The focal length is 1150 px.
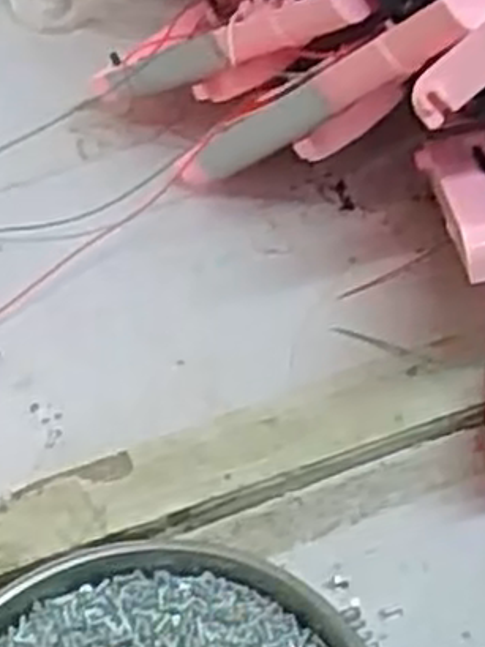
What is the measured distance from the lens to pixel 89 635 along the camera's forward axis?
13.62 inches

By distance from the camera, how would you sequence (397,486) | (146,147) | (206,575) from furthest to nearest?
(146,147) > (397,486) > (206,575)

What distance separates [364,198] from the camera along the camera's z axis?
19.14 inches

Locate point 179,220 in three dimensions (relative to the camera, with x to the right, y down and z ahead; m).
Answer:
(-0.026, -0.043, 0.480)

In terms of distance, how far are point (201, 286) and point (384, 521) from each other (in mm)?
124

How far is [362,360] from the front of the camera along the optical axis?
0.422 m

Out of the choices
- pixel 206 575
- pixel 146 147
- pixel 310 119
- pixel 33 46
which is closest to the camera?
pixel 206 575

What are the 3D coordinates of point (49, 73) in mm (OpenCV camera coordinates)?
(-94, -123, 566)

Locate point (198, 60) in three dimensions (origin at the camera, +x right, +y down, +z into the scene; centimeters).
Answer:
(-1.8, -10.8, 47.0)

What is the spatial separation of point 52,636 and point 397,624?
0.344ft

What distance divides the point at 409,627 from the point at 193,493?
8.3 centimetres

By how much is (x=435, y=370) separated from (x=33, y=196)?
19.1cm

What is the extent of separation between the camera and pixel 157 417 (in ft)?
1.336

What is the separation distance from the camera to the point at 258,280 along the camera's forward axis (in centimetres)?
45.8

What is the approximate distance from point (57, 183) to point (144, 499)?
0.172 metres

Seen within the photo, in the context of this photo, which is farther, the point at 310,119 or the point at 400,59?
the point at 310,119

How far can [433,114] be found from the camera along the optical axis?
0.372m

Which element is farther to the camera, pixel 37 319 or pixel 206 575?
pixel 37 319

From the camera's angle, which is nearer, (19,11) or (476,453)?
(476,453)

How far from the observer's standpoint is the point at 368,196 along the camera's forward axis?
0.487 metres

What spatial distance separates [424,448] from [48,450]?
130 millimetres

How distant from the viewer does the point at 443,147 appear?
18.20 inches

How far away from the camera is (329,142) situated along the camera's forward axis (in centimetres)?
44.8
